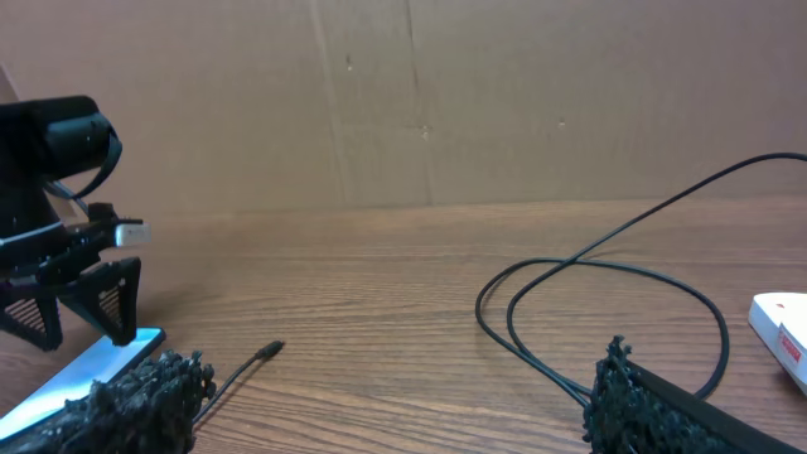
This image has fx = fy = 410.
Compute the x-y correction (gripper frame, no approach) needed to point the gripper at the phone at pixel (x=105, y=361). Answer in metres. left 0.298 m, then down 0.222 m
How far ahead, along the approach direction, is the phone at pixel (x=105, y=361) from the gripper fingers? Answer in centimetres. 24.0 cm
